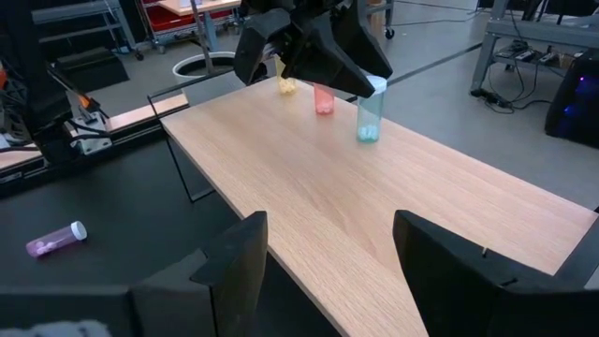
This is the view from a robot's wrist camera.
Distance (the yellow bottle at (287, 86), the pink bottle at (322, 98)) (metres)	0.08
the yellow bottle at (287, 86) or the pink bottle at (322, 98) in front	pink bottle
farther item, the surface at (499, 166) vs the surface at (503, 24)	surface at (503, 24)
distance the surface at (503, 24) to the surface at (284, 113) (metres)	2.64
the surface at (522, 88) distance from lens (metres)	2.41
